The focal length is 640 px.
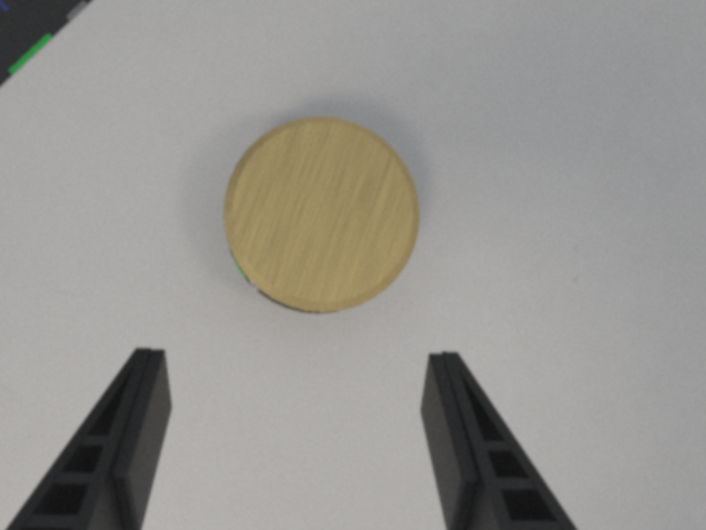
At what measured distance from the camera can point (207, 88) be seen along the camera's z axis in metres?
0.307

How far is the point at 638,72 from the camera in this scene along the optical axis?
34.2cm

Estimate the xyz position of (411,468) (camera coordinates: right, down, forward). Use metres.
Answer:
(0.027, 0.096, 0.303)

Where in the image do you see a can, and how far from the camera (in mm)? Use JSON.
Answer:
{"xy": [321, 215], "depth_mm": 273}

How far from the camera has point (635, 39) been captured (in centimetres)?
34.4

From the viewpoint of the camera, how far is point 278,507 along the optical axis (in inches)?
11.47

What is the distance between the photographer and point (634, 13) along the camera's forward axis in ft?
1.134

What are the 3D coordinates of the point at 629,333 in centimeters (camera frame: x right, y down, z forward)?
(13.4, 3.4, 32.7)

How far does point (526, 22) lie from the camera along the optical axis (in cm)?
33.6

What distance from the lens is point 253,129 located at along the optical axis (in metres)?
0.308

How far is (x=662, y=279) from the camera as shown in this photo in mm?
332

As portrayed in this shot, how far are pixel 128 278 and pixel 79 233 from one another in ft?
0.100
